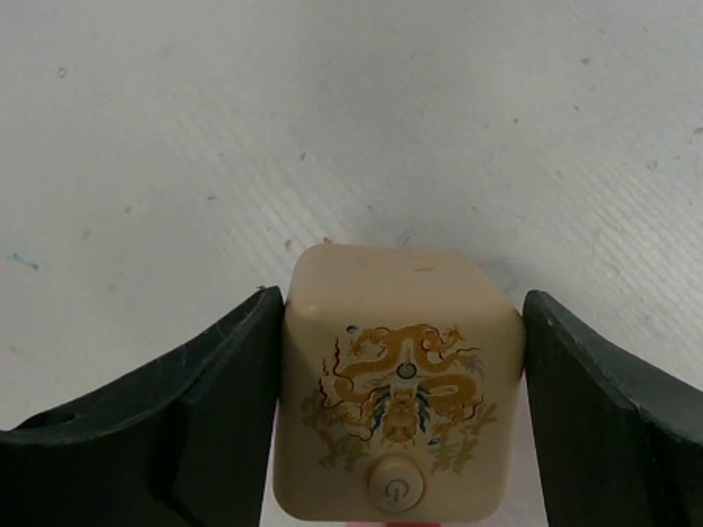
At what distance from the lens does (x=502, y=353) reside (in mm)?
134

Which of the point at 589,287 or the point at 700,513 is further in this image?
the point at 589,287

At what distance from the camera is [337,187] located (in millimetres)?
224

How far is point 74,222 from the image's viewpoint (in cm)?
25.6

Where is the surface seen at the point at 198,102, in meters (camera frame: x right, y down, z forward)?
(-0.058, -0.062, 0.239)

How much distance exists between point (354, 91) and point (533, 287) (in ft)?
0.312

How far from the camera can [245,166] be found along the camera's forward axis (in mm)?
234

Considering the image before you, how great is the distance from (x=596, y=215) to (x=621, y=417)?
13.7 centimetres

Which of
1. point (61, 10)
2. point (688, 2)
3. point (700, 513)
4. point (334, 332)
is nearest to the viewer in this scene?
point (700, 513)

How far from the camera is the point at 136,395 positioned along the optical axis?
3.45 inches

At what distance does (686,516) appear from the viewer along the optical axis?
2.29 inches

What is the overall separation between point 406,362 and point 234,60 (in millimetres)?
152

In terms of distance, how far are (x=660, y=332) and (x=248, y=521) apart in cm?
14.5

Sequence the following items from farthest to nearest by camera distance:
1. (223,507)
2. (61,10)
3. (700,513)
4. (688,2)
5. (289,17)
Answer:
(61,10)
(289,17)
(688,2)
(223,507)
(700,513)

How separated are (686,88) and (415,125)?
9.2 cm

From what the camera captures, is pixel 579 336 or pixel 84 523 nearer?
pixel 84 523

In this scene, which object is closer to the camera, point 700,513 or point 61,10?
point 700,513

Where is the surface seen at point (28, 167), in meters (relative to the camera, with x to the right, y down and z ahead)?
(-0.132, -0.040, 0.262)

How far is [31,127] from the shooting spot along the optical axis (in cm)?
26.1

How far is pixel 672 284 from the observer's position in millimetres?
192

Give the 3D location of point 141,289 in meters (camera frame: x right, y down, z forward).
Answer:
(-0.081, 0.010, 0.248)

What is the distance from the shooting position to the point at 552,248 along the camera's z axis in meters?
0.203

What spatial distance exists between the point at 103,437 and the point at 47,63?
0.788ft
